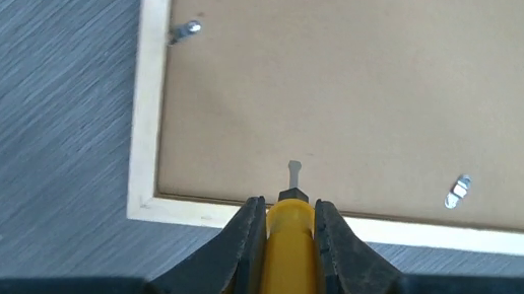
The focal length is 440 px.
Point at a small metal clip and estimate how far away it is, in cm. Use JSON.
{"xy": [457, 194], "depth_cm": 28.7}
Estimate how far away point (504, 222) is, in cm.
29.4
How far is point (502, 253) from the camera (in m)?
0.30
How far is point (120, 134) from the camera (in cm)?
27.1
